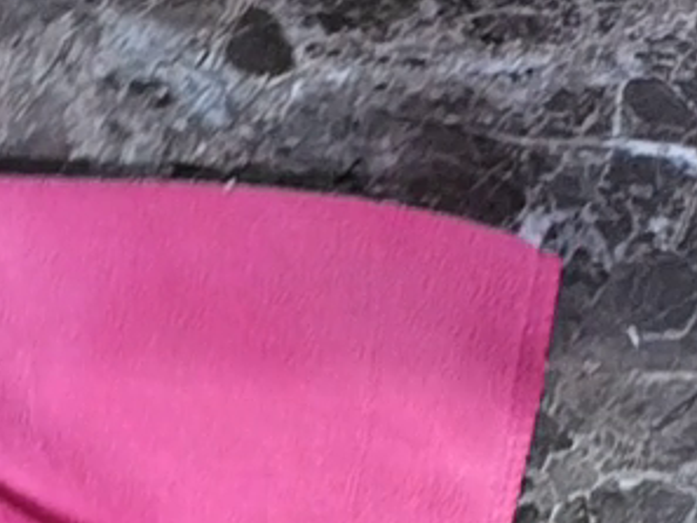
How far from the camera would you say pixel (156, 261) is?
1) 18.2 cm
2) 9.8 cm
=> 1
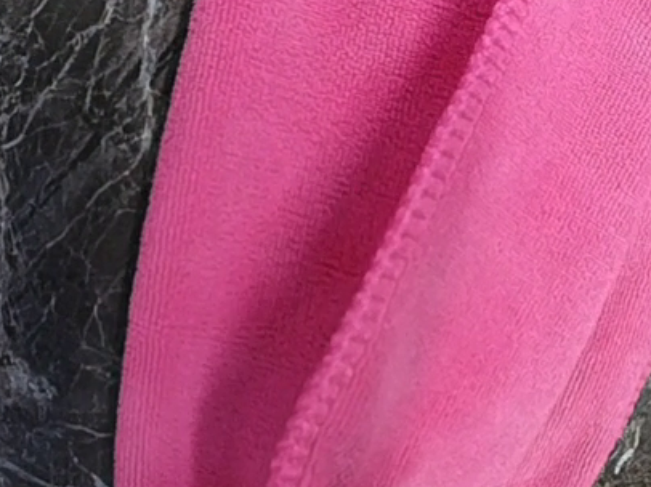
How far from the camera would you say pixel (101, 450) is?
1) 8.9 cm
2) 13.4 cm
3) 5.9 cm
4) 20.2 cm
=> 2
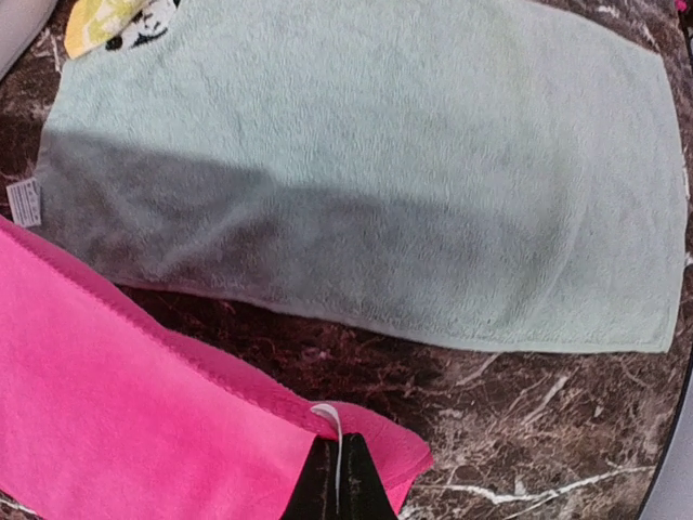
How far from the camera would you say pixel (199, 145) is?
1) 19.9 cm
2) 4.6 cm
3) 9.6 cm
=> 1
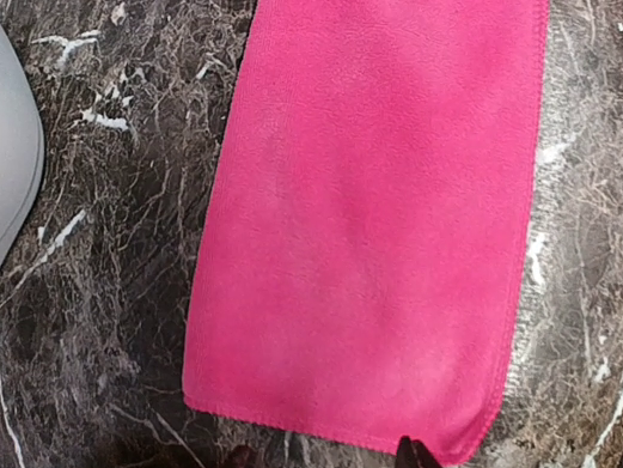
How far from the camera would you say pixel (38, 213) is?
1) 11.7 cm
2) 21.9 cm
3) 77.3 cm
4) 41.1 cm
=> 2
